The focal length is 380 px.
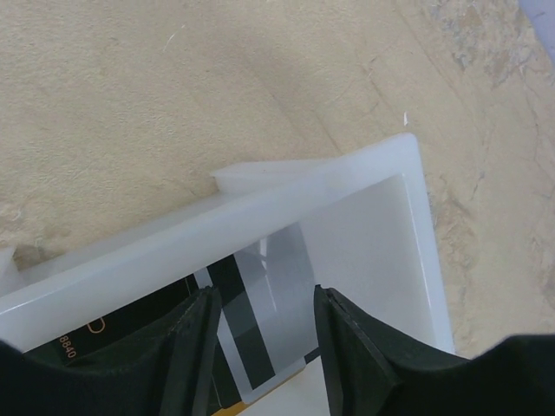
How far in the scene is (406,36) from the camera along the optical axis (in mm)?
225

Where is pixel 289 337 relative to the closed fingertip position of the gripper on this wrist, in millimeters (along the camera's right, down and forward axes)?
(9, 30, 20)

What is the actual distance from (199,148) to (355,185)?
79mm

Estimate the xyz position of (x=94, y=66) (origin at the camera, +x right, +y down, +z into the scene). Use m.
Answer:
(-0.068, -0.053, 0.140)

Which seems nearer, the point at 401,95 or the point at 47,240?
the point at 47,240

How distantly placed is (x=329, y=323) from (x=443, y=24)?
217 millimetres

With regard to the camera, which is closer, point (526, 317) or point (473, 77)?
point (473, 77)

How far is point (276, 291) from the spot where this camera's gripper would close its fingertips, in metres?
0.021

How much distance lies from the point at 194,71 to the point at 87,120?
0.049 metres

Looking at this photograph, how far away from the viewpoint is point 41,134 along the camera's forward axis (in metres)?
0.132

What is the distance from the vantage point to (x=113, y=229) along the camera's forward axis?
0.147 meters

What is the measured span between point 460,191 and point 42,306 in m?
0.261

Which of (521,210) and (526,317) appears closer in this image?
(521,210)

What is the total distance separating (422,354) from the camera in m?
0.078

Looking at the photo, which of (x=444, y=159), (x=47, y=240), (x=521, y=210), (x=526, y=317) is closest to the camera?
(x=47, y=240)

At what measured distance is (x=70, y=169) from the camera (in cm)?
13.8

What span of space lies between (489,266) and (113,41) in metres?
0.294

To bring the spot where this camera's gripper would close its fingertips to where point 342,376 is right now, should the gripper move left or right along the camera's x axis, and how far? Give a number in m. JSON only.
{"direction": "right", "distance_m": 0.021}

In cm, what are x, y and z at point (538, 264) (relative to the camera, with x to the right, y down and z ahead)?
(23.4, 5.1, 33.6)

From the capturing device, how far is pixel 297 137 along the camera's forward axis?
19.0 cm

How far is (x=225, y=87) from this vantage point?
167 millimetres

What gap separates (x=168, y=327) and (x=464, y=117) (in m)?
0.246

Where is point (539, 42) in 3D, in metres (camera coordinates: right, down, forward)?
(0.213, -0.135, 0.307)

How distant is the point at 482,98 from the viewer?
10.66 inches

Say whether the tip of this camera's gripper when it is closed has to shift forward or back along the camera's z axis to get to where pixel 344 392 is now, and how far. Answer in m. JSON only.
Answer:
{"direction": "back", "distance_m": 0.051}

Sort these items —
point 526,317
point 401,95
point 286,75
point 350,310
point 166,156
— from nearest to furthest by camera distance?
1. point 350,310
2. point 166,156
3. point 286,75
4. point 401,95
5. point 526,317

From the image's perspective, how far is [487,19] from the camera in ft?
0.877
